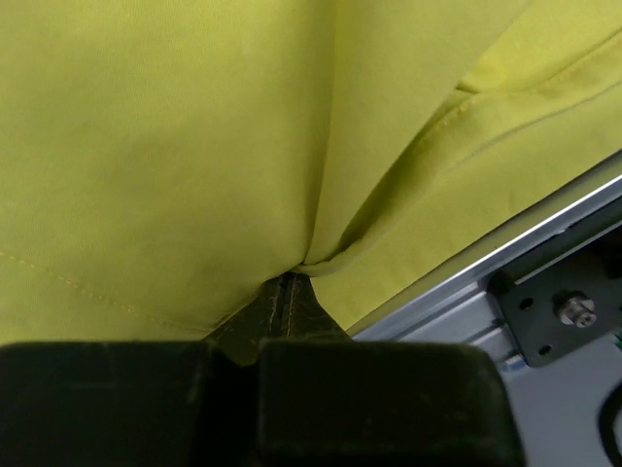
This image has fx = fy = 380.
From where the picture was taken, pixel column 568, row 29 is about 103 mm away.
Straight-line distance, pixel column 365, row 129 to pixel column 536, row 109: 52 mm.
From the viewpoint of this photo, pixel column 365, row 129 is 93 mm away.
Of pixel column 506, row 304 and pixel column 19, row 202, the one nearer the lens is pixel column 19, row 202.
